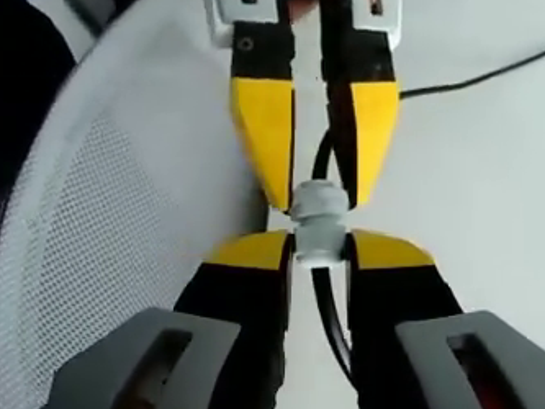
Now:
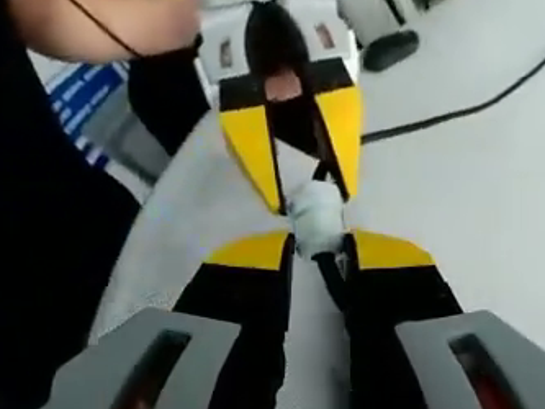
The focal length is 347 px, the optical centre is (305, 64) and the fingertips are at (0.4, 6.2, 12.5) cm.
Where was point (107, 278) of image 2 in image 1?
[26, 154]
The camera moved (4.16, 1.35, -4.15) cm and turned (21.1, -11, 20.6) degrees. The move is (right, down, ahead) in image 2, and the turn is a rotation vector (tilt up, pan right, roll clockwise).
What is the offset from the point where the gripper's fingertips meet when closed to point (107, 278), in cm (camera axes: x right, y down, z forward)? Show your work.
Same point in image 1: (26, 154)
Lens distortion: too large to triangulate
Depth by eye ≈ 20.4 cm
Right of the camera ≈ -15.8 cm
Down from the camera ≈ 17.0 cm
From the fingertips = (right, down, depth) - fingertips = (-15.8, 17.0, 20.4) - (0.4, 6.2, 12.5) = (-16.2, 10.8, 7.9) cm
Would the fingertips close on that exact spot? no
